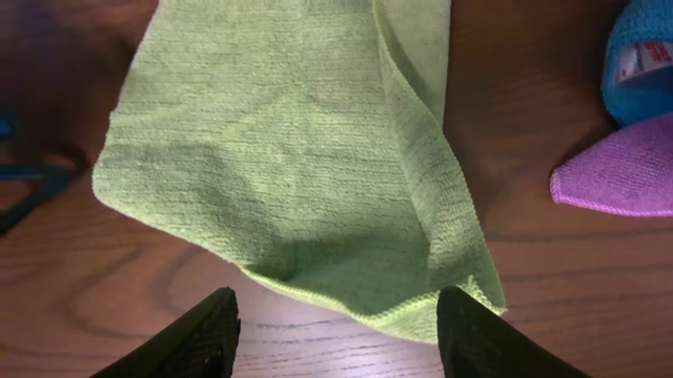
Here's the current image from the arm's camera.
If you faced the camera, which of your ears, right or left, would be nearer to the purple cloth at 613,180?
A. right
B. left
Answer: B
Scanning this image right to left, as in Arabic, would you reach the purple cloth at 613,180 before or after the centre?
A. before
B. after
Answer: A
